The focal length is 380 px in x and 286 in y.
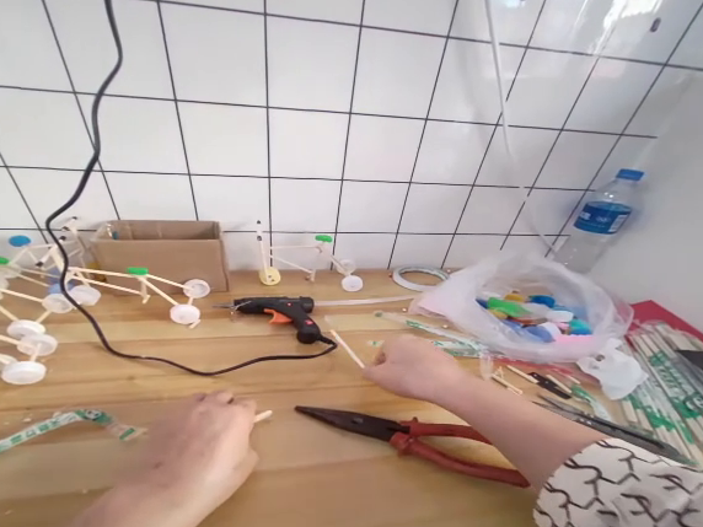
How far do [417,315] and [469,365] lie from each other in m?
0.12

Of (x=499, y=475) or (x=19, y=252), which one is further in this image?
(x=19, y=252)

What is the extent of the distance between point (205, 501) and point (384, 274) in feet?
1.63

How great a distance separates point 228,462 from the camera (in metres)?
0.22

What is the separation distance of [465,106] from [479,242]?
270 mm

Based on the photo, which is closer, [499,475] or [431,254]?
[499,475]

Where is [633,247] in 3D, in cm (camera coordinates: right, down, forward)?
(44.2, -2.9, 63.6)

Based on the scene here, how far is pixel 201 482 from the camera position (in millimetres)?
204

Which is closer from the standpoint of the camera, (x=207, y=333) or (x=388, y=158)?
(x=207, y=333)

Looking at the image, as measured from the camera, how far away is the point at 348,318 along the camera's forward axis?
0.50 metres

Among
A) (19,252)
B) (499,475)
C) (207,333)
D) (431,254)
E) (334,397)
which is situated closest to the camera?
(499,475)

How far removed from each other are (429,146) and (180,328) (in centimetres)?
45.6

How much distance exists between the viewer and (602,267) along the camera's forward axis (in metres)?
0.65

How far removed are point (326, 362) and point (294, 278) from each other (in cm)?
23.4

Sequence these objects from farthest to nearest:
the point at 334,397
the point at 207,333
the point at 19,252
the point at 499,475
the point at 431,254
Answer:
1. the point at 431,254
2. the point at 19,252
3. the point at 207,333
4. the point at 334,397
5. the point at 499,475

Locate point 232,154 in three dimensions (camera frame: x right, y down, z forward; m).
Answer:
(-0.151, -0.176, 0.526)

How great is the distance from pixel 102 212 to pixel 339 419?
0.47m

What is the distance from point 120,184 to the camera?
0.52 meters

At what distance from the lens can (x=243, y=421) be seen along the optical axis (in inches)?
9.64

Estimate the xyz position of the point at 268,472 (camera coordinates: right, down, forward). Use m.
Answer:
(-0.067, 0.222, 0.272)

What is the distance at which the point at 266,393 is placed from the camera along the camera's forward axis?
351 mm

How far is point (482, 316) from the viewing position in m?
0.45

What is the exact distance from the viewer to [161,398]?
1.080 ft
